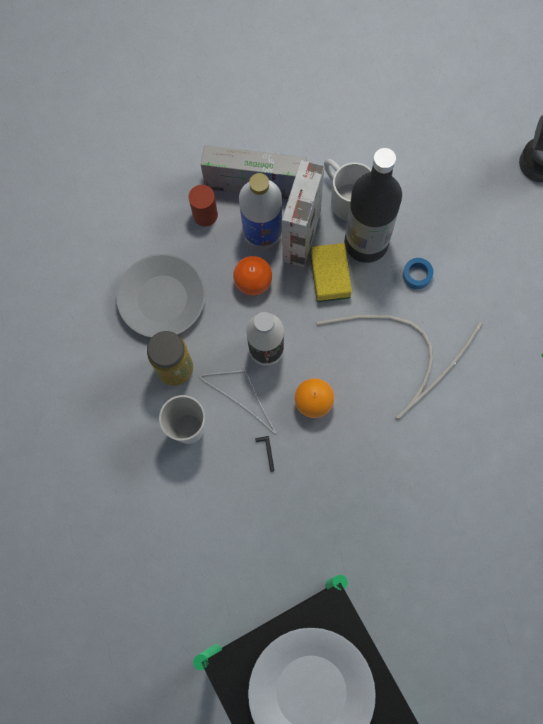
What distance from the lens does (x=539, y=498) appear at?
4.608ft

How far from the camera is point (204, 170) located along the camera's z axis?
1.484 meters

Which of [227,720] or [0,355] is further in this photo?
[0,355]

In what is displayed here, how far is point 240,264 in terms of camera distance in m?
1.460

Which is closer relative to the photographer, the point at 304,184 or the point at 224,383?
the point at 304,184

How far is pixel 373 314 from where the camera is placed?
1.482m

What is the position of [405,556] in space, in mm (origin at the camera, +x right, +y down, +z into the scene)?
(209, 302, 1385)

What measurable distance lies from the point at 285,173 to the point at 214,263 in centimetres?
19.4

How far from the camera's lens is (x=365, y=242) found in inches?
56.28

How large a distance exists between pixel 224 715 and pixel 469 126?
1.063m

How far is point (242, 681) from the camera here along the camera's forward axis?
111.0 centimetres

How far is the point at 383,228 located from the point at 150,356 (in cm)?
40.9

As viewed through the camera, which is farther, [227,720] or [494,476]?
[494,476]

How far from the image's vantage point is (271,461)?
1.421 m

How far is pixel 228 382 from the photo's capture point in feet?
4.796

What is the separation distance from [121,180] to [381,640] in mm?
882

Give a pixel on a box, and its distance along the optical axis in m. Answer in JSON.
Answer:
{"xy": [302, 213], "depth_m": 1.349}

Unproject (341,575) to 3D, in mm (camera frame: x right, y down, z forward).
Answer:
(90, 274, 1140)
